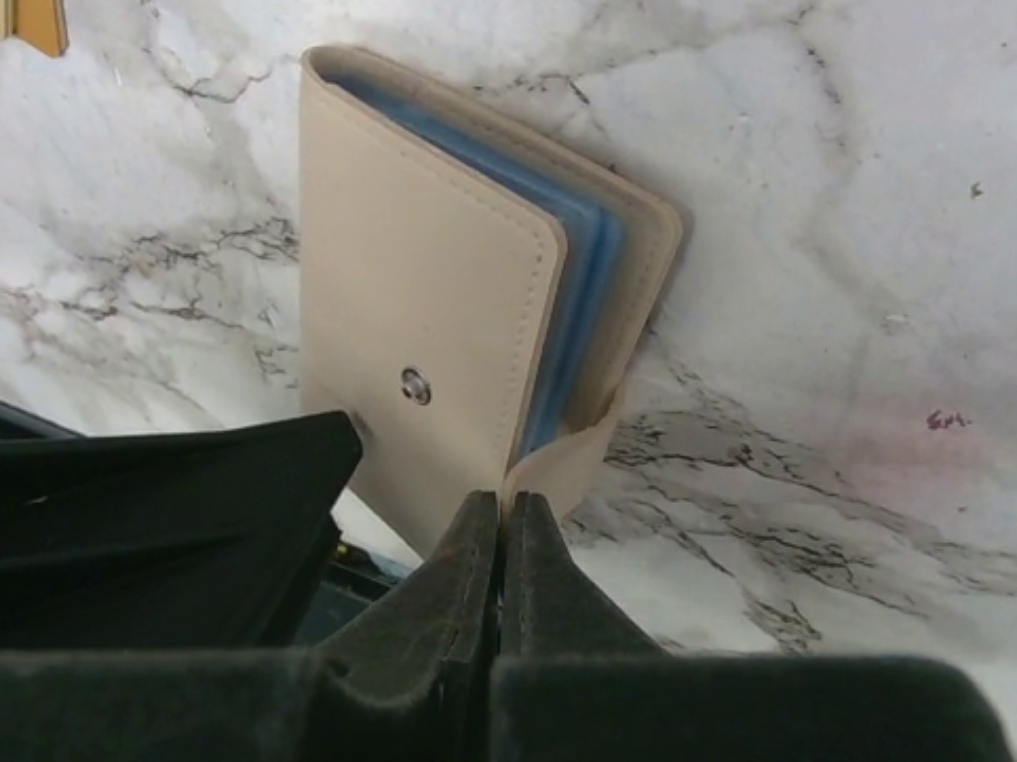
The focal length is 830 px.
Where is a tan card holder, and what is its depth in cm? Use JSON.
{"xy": [429, 267], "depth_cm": 15.1}
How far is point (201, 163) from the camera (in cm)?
20.7
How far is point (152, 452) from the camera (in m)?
0.164
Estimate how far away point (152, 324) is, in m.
0.260
